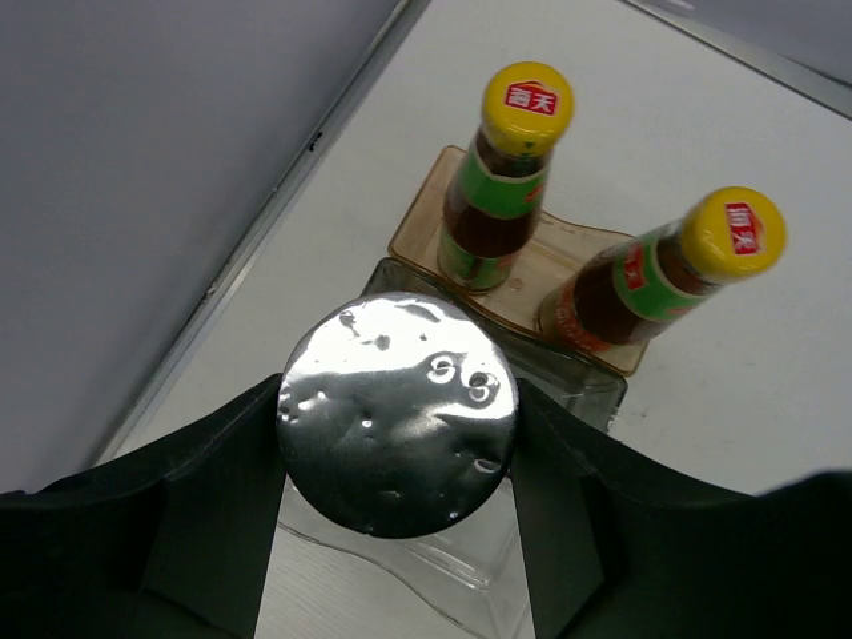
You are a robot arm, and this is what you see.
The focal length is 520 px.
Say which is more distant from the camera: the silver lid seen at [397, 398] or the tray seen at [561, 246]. The tray.
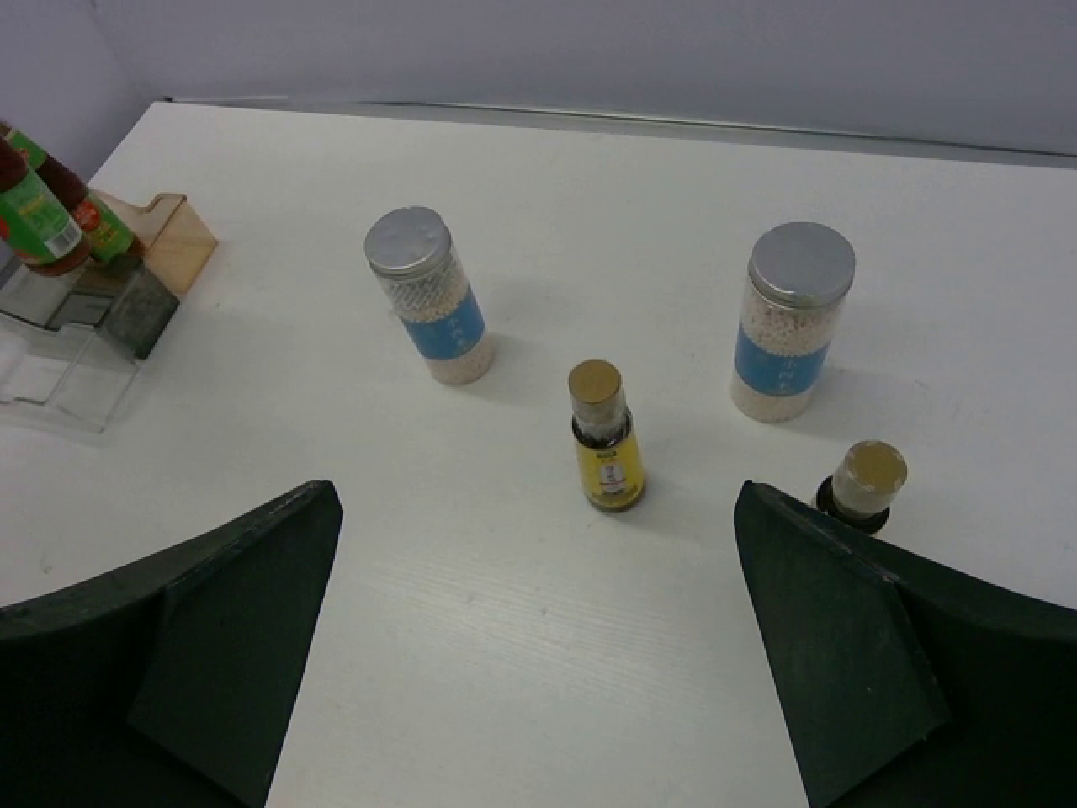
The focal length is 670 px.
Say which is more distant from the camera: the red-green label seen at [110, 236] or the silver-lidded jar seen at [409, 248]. The red-green label.
